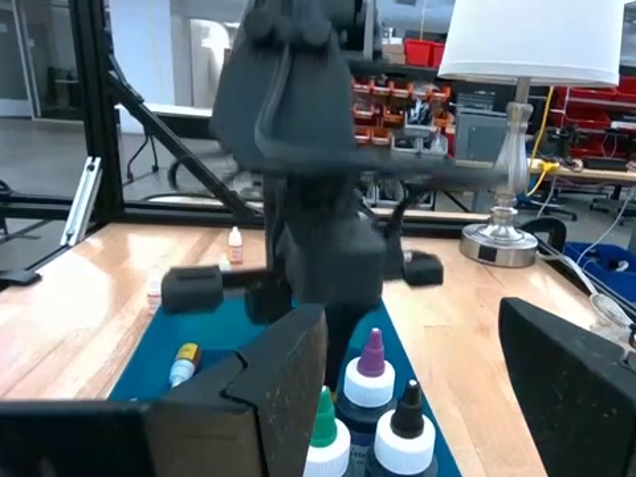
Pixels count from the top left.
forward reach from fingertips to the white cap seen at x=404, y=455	4.8 cm
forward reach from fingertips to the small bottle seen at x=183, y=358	20.4 cm
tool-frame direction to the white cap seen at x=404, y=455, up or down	down
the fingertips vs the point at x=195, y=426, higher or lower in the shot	higher
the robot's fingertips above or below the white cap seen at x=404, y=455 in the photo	above
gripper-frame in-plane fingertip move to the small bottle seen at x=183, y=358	left: 16.8 cm, down: 16.3 cm
